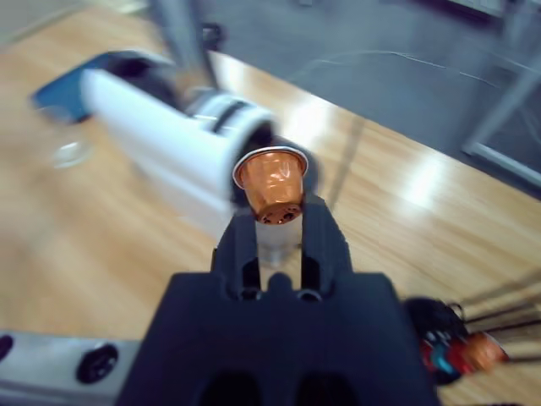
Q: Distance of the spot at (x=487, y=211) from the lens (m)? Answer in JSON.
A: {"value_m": 0.45}
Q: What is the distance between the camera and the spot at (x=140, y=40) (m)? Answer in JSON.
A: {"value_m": 0.70}
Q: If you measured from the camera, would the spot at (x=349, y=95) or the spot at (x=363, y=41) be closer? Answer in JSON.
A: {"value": "spot at (x=349, y=95)"}
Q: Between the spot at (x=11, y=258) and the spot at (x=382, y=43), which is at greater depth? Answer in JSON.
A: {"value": "spot at (x=382, y=43)"}
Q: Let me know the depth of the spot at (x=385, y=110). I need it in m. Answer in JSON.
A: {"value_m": 1.77}
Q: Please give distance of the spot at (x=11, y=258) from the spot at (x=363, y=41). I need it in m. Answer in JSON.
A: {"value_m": 2.74}
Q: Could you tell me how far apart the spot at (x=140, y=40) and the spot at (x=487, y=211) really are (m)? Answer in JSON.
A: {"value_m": 0.94}
